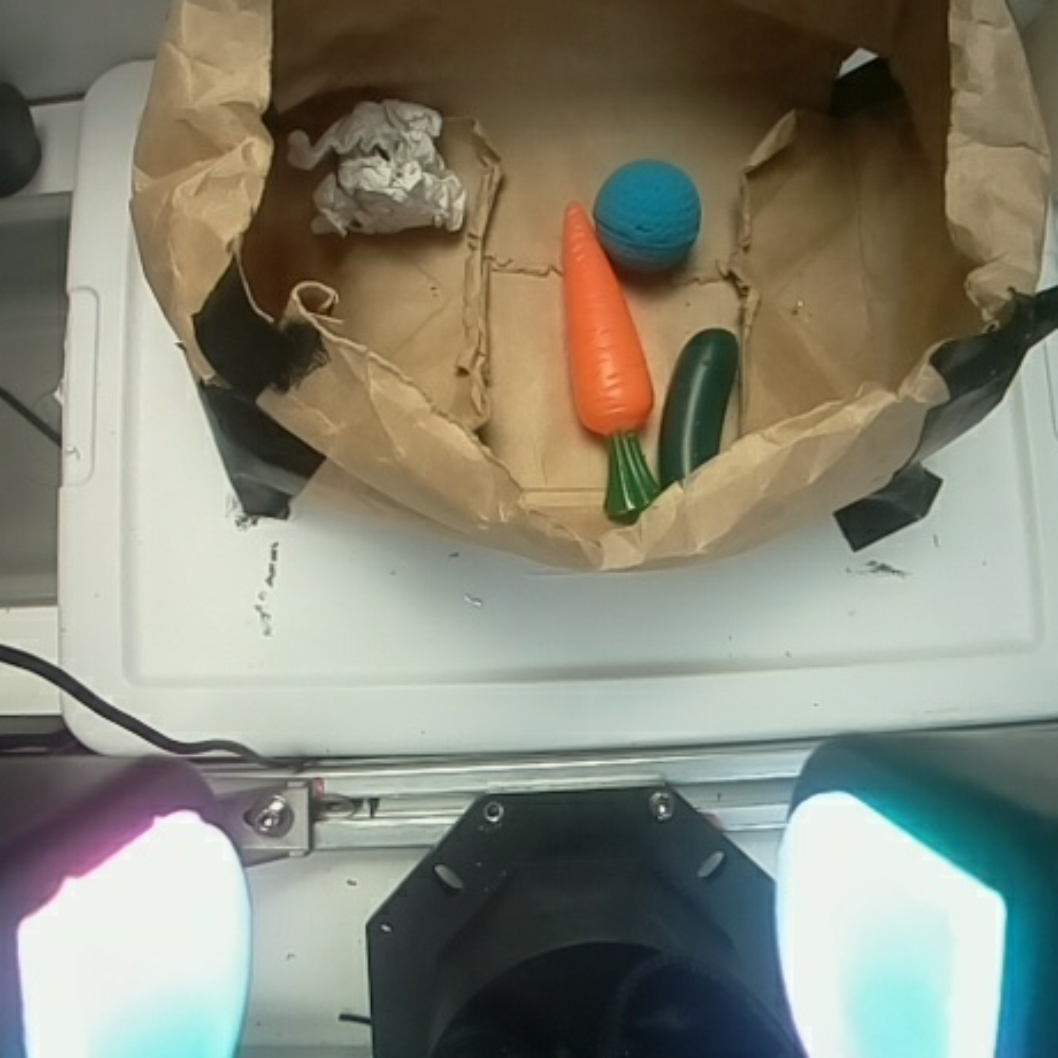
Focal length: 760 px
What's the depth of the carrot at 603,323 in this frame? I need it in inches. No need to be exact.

11 inches.

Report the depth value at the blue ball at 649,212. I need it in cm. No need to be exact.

27 centimetres.

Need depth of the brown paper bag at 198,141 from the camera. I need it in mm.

197 millimetres.

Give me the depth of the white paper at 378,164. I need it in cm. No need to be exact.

27 centimetres.

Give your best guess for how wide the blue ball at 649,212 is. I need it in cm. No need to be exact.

4 centimetres.

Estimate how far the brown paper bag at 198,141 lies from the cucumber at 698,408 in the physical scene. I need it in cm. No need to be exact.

19 centimetres.

